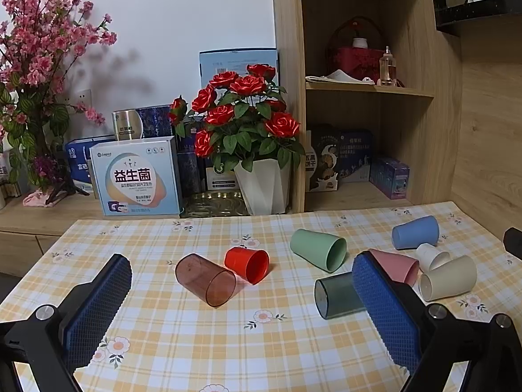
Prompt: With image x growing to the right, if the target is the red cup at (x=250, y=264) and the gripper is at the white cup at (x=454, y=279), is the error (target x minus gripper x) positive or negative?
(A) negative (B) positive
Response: (A) negative

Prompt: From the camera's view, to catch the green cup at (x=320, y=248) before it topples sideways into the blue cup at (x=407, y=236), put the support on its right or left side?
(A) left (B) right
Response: (B) right

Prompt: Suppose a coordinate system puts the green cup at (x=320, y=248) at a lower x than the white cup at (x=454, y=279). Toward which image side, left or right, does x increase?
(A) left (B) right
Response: (B) right

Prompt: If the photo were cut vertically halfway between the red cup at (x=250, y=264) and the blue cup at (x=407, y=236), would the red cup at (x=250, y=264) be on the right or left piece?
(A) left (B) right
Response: (A) left

